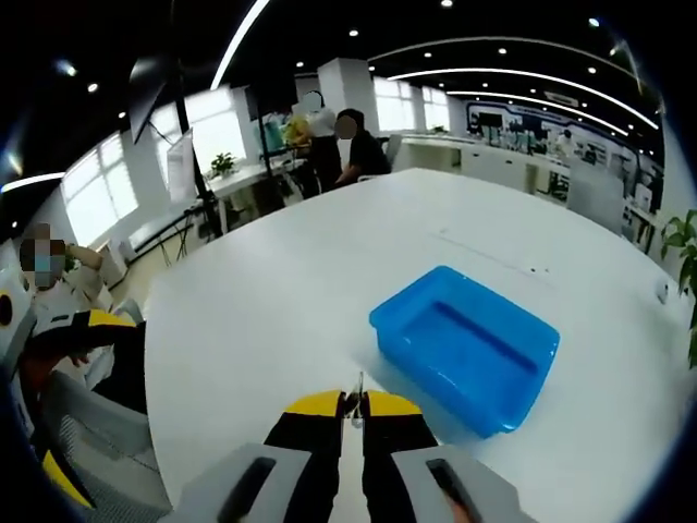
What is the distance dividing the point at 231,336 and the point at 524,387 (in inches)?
14.16

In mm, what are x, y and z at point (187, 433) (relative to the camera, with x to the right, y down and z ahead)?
(-179, 169, 162)

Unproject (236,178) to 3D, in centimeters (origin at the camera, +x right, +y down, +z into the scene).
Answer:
(-117.5, -104.2, 199.5)

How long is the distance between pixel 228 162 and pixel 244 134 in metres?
1.373

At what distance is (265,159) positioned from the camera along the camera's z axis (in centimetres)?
149.4

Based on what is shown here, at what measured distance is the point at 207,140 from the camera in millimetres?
2853

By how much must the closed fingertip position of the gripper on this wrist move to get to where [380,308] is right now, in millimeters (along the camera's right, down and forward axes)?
(24, -34, 94)

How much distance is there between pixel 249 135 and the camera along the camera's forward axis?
10.799ft

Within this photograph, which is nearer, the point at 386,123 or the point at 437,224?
the point at 437,224

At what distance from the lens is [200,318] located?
1.035 feet

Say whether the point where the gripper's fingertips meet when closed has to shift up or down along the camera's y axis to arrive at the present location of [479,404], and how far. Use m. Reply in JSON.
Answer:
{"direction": "down", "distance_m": 0.028}

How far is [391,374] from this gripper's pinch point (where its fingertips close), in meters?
0.103

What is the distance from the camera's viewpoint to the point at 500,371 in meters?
0.188

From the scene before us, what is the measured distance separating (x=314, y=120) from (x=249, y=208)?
4.395 ft

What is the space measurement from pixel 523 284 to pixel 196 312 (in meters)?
0.537

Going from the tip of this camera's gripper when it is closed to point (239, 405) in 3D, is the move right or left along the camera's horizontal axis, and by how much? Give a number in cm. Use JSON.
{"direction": "left", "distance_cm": 12.2}

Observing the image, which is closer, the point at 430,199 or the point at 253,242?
the point at 253,242

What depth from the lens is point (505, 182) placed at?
1.871 m

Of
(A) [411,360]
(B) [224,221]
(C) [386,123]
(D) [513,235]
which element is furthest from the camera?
(C) [386,123]

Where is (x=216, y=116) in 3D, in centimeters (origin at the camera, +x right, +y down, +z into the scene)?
(-235.1, -284.8, 273.5)

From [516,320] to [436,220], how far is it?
0.346 metres

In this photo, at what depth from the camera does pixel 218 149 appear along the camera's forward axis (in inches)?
120.92

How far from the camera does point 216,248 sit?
0.531 meters

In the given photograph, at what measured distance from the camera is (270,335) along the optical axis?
0.906ft

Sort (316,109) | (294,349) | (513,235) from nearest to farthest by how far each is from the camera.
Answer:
(294,349) < (513,235) < (316,109)

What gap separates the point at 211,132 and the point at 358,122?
9.919 feet

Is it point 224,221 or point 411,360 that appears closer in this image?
point 411,360
